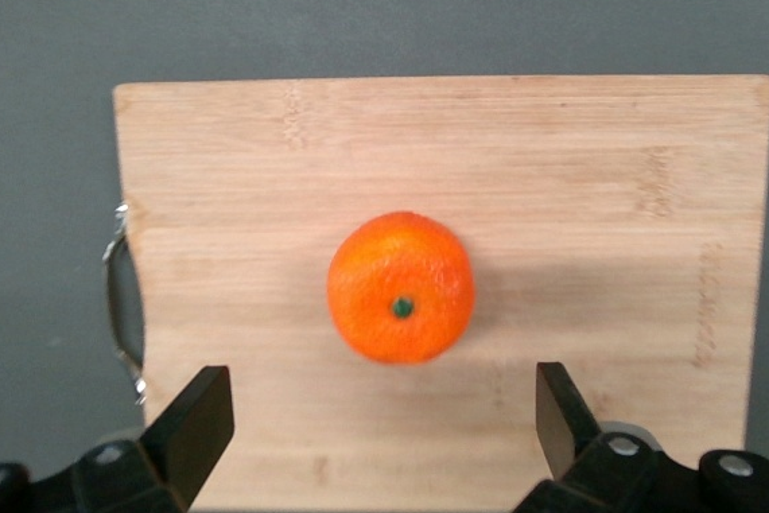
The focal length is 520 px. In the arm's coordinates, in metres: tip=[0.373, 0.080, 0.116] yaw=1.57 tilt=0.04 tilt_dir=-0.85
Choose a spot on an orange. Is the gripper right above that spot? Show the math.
Orange: at (403, 286)
Going straight down, the gripper lands at: (398, 332)
Gap right in the picture ≈ 0.002 m
Gap up in the picture ≈ 0.020 m
Picture right, in the arm's axes = (cos(yaw), sin(yaw)) = (cos(1.57), sin(1.57)) = (0.001, 1.000)
Picture up, in the arm's axes = (-sin(yaw), cos(yaw)) = (-1.000, 0.001)
Move = gap right × picture right + gap up × picture up = 0.002 × (0.001, 1.000) + 0.020 × (-1.000, 0.001) = (-0.020, 0.002) m
Target = tip + move = (0.373, 0.080) + (-0.020, 0.002) = (0.353, 0.082) m
Length of the move = √((-0.020)² + 0.002²) = 0.02010 m
Lined up (within 0.02 m)? 0.02010 ≥ 0.02, so no
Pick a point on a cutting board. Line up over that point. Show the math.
Cutting board: at (630, 222)
Going straight down, the gripper lands at: (398, 332)
Gap right in the picture ≈ 0.116 m
Gap up in the picture ≈ 0.036 m
Picture right, in the arm's axes = (cos(yaw), sin(yaw)) = (cos(1.57), sin(1.57)) = (0.001, 1.000)
Picture up, in the arm's axes = (-sin(yaw), cos(yaw)) = (-1.000, 0.001)
Move = gap right × picture right + gap up × picture up = 0.116 × (0.001, 1.000) + 0.036 × (-1.000, 0.001) = (-0.036, 0.116) m
Target = tip + move = (0.373, 0.080) + (-0.036, 0.116) = (0.337, 0.196) m
Length of the move = √((-0.036)² + 0.116²) = 0.121 m
Lined up to begin with (within 0.02 m)? 0.121 ≥ 0.02, so no
